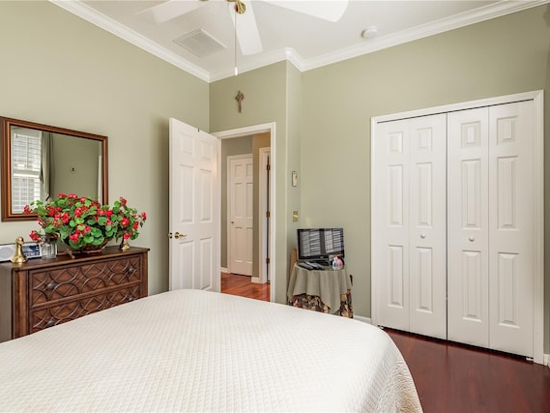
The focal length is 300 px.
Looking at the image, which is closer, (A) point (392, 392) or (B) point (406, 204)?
(A) point (392, 392)

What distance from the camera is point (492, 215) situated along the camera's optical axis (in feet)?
8.13

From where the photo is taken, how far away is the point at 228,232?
538cm

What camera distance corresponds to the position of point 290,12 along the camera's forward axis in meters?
2.50

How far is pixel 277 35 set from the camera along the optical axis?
2873mm

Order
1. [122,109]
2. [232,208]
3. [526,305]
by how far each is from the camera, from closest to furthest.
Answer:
1. [526,305]
2. [122,109]
3. [232,208]

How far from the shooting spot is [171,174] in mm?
2920

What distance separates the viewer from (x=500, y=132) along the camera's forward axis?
8.03 feet

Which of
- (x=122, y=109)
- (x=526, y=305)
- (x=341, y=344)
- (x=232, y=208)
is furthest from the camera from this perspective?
(x=232, y=208)

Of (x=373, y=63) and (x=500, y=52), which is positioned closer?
(x=500, y=52)

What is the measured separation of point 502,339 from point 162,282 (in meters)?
3.14

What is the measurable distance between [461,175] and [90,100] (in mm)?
3243

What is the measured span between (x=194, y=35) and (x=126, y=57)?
677 millimetres

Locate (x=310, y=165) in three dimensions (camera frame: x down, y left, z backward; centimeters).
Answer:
(-46, -40, -338)

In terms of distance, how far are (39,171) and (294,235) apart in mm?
2305

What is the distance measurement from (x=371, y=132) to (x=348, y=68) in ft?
2.48

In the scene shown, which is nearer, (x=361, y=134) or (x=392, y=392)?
(x=392, y=392)

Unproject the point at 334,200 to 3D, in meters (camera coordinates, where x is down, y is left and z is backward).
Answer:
(-0.06, -0.64, -3.22)

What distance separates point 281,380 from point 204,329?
49cm

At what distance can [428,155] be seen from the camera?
273 cm

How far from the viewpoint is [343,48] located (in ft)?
10.1

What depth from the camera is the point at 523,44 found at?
2.37 m

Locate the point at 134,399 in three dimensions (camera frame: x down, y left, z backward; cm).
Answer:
(52, 38, -82)
